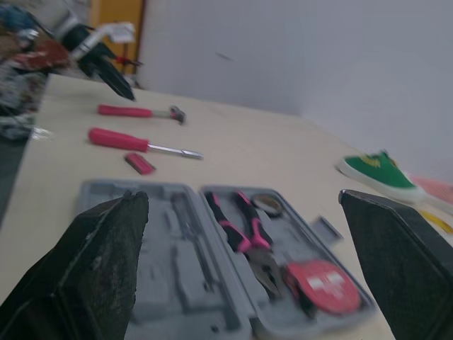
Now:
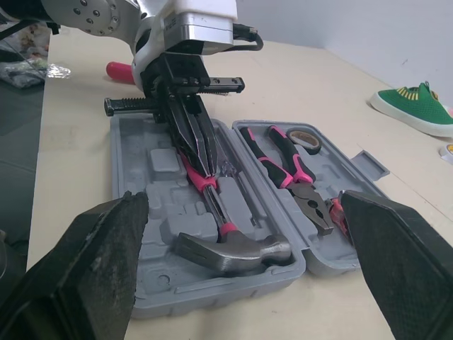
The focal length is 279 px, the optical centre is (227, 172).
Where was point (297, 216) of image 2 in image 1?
[249, 281]
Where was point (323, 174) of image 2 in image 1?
[282, 238]
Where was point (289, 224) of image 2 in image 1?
[241, 290]
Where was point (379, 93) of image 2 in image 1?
[345, 159]
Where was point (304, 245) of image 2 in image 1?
[253, 312]
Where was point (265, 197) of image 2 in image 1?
[219, 261]
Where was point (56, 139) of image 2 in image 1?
[26, 200]
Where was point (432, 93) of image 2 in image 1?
[391, 160]
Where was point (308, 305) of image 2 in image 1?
out of view
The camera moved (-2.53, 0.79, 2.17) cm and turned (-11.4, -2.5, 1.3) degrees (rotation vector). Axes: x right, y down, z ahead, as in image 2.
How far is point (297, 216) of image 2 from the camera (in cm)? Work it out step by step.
Same point in image 1: (249, 281)
Lens distortion: small
With the camera's turn undone = (249, 281) rotated by (11.4, 2.5, -1.3) degrees = (262, 221)
Disparity in x = 262 - 297 = -35 px
Pixels from centre = 262 - 227 = 35 px
Depth = (focal length · move right - pixels from centre · move ahead) / disparity = (279 · (-2.53) - 35 · 2.17) / (-35) = (-705.87 - 75.95) / (-35) = -781.82 / (-35) = 22.3 cm
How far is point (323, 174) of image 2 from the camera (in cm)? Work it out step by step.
Same point in image 1: (282, 238)
Lens distortion: small
With the camera's turn undone = (282, 238) rotated by (11.4, 2.5, -1.3) degrees = (294, 180)
Disparity in x = 294 - 323 = -29 px
Pixels from centre = 294 - 227 = 67 px
Depth = (focal length · move right - pixels from centre · move ahead) / disparity = (279 · (-2.53) - 67 · 2.17) / (-29) = (-705.87 - 145.39) / (-29) = -851.26 / (-29) = 29.4 cm
